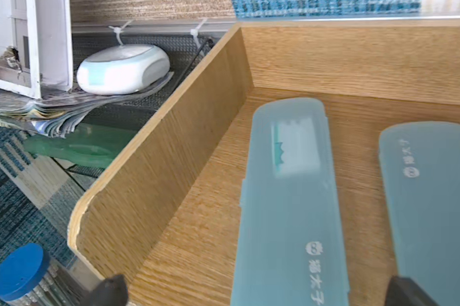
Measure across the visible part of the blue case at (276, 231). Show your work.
Real size ≈ 7.3 cm
Edge pixels: (239, 231), (341, 231)
Apparent size = 341 - 239 = 102 px
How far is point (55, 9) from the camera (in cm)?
38.7
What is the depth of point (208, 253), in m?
0.26
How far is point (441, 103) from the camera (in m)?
0.32
